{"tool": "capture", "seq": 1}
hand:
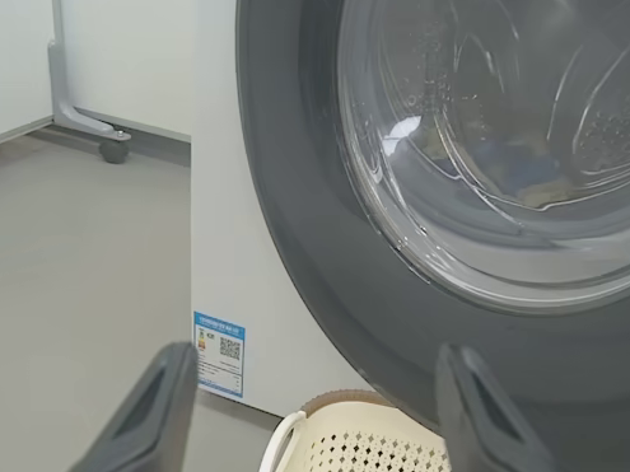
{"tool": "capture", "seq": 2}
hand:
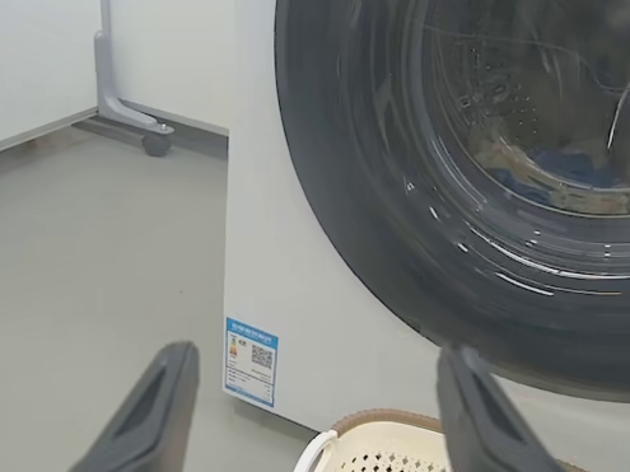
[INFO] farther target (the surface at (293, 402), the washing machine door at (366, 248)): the surface at (293, 402)
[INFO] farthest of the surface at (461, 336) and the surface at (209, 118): the surface at (209, 118)
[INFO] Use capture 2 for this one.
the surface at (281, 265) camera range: 60.5 centimeters
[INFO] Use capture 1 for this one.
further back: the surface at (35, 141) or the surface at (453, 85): the surface at (35, 141)
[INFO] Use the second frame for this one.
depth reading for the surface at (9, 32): 115.2 centimeters
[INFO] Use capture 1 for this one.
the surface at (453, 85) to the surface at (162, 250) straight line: 70.7 centimeters
